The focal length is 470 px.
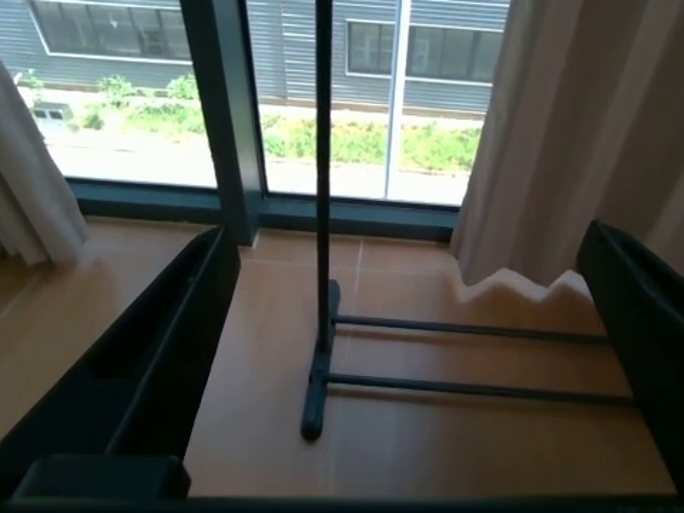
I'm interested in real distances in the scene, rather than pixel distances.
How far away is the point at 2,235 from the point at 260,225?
643 mm

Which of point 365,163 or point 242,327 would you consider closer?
point 242,327

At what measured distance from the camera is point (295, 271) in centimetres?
130.3

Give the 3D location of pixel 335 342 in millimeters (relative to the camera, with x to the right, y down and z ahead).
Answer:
(-14, 206, 1130)

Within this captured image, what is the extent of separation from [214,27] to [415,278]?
2.515 feet

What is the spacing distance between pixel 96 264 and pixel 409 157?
2.992 ft

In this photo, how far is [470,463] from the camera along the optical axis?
0.91m

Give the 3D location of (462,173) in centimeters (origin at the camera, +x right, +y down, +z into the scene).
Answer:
(35.0, -24.4, 133.4)

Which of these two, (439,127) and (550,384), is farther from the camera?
(439,127)

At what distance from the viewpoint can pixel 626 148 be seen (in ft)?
3.27

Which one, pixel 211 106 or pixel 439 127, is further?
pixel 439 127

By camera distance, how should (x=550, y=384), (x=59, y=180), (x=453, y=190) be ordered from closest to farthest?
1. (x=550, y=384)
2. (x=59, y=180)
3. (x=453, y=190)

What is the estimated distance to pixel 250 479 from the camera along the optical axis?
890 millimetres

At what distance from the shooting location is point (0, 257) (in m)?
1.35

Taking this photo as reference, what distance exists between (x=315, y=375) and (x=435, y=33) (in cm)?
83.9

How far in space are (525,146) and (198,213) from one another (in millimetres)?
917

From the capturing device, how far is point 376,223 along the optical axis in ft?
4.48

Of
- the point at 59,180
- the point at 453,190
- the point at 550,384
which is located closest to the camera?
the point at 550,384

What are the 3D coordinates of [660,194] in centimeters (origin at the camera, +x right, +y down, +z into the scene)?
(71.8, -14.1, 99.9)

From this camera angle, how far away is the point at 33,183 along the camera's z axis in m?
1.14

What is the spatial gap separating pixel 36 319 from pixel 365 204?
89.6 centimetres

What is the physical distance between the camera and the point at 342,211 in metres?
1.40

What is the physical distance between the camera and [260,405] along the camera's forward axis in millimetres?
1003
